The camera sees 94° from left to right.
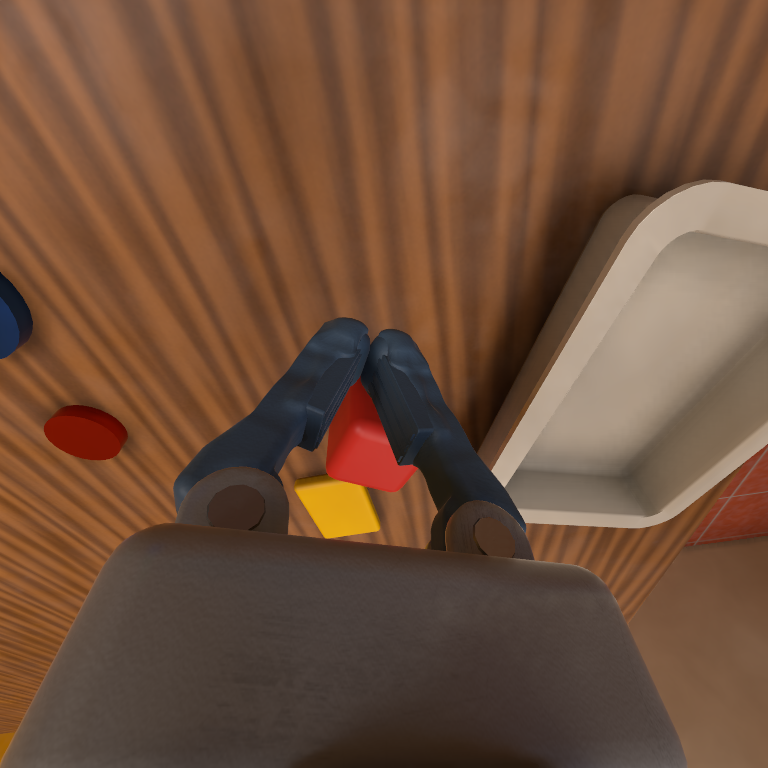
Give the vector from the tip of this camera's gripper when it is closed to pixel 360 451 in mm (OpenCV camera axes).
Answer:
(-6, 49, 73)

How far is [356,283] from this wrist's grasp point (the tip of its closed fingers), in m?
0.078

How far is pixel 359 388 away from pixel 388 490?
0.066m

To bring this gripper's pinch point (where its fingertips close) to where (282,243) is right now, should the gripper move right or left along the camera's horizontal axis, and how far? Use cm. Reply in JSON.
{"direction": "left", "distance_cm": 4.3}

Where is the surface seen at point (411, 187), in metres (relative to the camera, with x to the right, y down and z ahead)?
(0.012, -0.088, 0.161)

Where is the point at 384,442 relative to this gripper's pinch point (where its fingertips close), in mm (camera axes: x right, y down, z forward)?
(7, 44, 70)

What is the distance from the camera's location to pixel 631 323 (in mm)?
208

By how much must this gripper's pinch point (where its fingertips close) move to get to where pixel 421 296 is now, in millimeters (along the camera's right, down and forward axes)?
(27, -36, 73)

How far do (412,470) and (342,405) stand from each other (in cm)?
5.7

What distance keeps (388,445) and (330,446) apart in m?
0.041

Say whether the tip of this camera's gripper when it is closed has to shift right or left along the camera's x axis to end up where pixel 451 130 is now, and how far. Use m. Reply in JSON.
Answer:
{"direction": "right", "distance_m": 0.034}

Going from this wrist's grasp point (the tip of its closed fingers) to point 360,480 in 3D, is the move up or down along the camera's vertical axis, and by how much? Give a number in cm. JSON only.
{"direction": "down", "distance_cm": 6.9}

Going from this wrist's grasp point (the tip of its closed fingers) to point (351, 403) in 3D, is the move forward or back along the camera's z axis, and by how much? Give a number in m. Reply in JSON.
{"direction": "forward", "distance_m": 0.080}

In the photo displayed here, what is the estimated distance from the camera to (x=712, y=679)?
1773 millimetres

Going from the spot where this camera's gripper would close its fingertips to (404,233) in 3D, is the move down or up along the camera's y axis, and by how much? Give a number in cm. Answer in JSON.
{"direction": "up", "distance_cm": 6.1}

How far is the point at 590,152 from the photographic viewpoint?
156 millimetres

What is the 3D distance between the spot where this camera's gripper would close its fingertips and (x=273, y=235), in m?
0.089

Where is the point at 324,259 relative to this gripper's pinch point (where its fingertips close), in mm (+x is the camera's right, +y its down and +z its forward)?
(-23, -50, 57)

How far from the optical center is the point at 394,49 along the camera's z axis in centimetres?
13.2

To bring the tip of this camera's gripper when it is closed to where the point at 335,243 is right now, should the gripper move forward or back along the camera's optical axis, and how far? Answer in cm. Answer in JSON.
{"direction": "forward", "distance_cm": 5.2}
